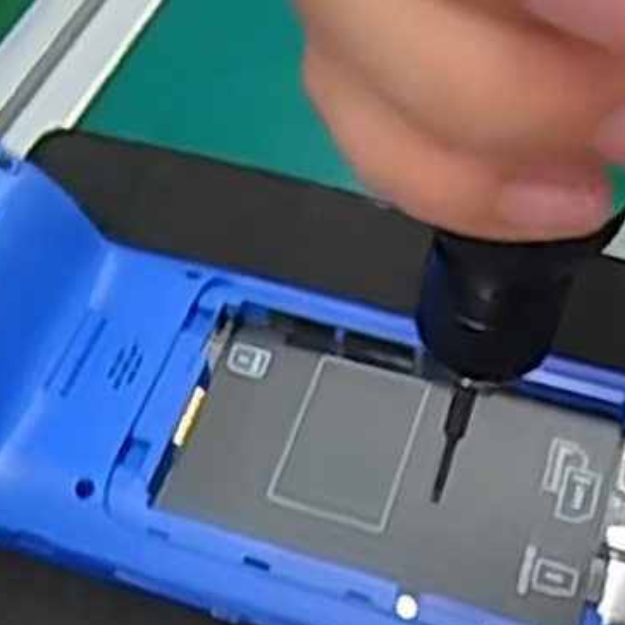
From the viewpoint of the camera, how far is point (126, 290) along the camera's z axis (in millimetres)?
312

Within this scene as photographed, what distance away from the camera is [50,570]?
0.291m

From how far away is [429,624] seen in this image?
26.7 centimetres

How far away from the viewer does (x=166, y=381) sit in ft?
0.976

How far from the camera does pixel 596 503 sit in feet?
0.942

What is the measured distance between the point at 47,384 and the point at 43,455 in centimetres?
1.6

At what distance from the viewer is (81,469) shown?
0.930 ft

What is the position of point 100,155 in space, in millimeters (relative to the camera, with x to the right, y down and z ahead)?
(-61, -45, 382)

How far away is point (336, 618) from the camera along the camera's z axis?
270 mm

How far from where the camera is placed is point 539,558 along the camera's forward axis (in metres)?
0.280

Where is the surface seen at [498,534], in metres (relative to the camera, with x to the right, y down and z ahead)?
(0.039, 0.046, 0.285)

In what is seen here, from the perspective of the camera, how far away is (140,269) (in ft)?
1.038

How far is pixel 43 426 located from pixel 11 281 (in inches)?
1.28

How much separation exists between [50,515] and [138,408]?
0.097 feet

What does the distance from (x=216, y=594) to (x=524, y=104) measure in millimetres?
160

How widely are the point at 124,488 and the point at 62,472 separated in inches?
0.54

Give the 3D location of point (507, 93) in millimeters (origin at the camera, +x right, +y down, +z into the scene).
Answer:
(21, -24, 144)
